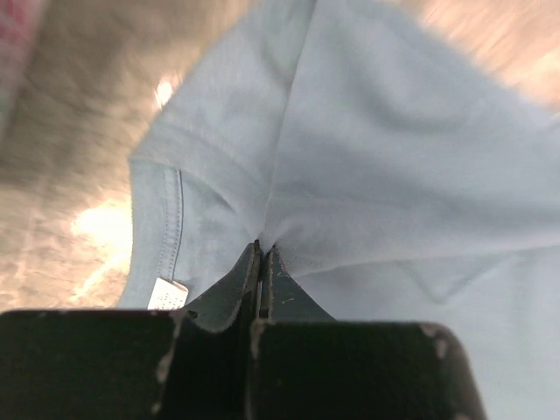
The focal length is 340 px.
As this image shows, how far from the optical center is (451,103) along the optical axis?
0.21 m

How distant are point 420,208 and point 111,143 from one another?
190 millimetres

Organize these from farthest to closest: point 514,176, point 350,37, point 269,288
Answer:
point 514,176, point 350,37, point 269,288

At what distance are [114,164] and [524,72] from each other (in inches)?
10.01

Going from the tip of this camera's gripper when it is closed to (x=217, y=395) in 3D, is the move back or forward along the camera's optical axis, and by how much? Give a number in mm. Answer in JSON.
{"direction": "back", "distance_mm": 91}

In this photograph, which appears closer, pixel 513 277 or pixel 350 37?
pixel 350 37

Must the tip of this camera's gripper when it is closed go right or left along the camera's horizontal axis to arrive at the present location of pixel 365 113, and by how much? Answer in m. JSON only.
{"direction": "right", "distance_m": 0.057}

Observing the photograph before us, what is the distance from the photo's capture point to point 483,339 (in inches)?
9.47

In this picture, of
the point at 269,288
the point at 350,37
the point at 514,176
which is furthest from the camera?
the point at 514,176

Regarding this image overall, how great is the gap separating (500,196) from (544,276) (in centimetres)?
6.9

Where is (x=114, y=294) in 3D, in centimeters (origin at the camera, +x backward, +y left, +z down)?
(-21.1, 10.2, 5.1)

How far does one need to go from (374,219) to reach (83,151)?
17.7 centimetres

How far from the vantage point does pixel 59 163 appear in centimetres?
19.4

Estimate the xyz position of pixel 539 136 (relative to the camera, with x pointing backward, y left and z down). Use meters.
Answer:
(-0.216, -0.167, -0.049)

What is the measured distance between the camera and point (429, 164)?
0.696 feet

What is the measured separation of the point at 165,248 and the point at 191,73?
10.3 centimetres

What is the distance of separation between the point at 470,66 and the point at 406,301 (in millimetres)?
153

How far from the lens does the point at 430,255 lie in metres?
0.22

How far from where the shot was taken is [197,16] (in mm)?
187

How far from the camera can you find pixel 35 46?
18.2cm

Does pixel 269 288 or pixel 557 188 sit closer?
pixel 269 288

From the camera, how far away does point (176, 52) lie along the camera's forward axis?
0.620 ft

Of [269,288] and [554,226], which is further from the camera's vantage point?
[554,226]

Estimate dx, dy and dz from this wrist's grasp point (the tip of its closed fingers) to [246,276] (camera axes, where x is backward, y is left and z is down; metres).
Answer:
(0.044, 0.004, 0.002)

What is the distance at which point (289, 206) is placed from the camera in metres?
0.21

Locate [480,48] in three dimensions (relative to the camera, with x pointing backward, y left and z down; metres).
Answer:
(-0.204, -0.122, -0.099)

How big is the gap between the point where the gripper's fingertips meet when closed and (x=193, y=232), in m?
0.07
